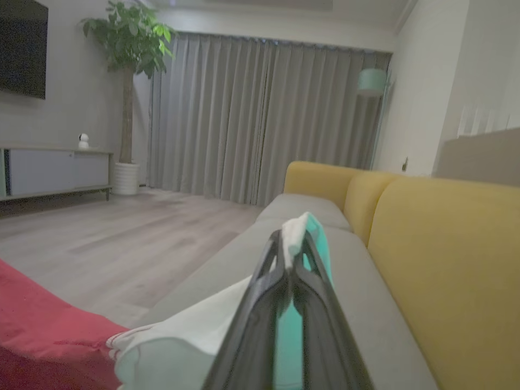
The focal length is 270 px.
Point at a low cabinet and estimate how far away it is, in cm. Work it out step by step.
Pixel: (21, 170)
Edges: (26, 147), (26, 197)
Apparent size = 197 − 147 = 50 px
Physical size ≈ 35.1 cm
Depth = focal length × physical size ÷ apparent size = 270 × 35.1 ÷ 50 = 189.5 cm
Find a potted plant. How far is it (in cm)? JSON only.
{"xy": [128, 48], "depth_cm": 264.0}
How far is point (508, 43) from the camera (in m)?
1.307
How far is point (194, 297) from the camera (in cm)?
55.3
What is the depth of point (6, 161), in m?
1.667
